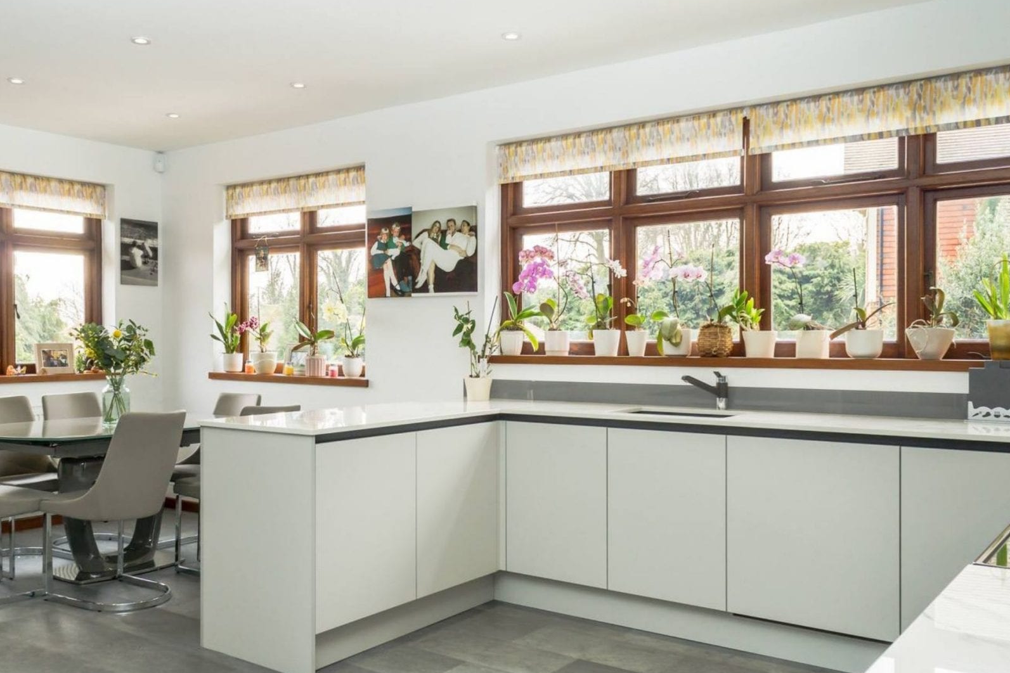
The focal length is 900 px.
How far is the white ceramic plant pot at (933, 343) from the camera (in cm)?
390.2
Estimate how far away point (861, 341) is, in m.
4.09
